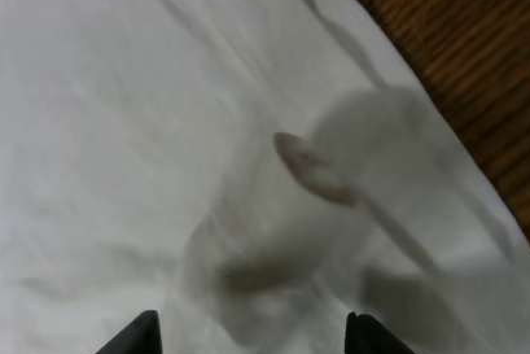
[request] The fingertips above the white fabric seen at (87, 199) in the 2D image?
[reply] No.
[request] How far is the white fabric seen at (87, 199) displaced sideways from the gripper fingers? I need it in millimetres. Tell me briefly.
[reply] Close to 68 mm to the left.
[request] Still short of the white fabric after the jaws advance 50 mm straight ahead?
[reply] Yes.
